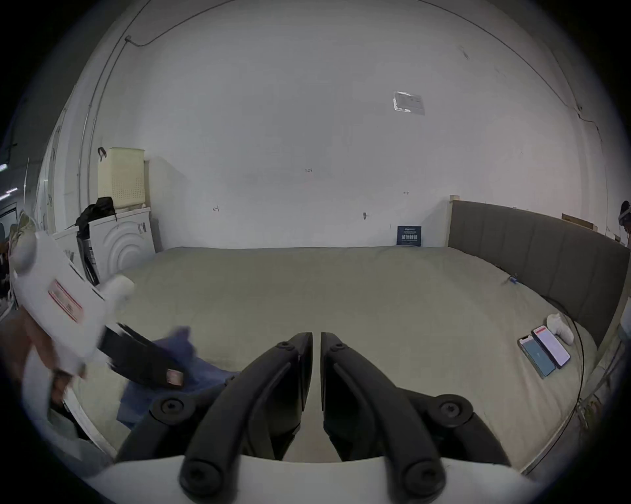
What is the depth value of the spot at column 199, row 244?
1.185m
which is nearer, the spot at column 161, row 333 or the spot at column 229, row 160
the spot at column 161, row 333
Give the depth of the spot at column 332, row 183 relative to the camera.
1.045m
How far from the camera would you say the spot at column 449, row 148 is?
0.921m
